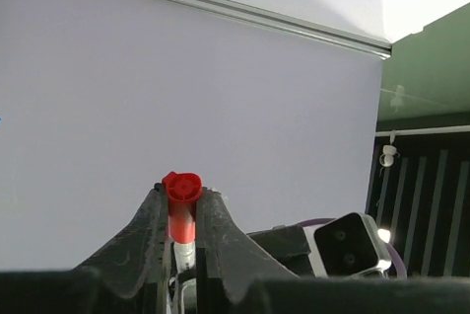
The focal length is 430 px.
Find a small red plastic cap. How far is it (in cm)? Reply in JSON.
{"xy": [183, 184], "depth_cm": 13.2}
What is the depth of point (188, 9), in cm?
96.1
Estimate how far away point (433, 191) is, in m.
2.417
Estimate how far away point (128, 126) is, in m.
0.937
